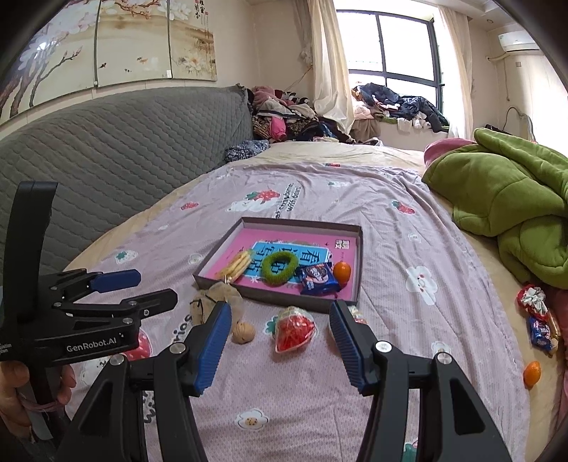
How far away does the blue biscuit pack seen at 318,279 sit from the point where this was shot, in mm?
353 mm

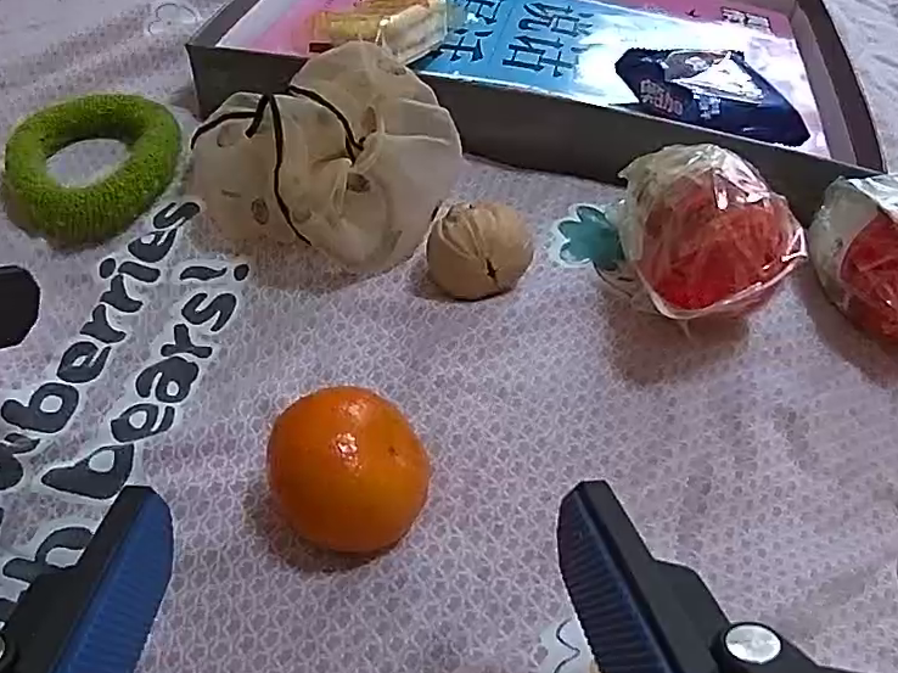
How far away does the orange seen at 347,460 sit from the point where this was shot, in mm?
160 mm

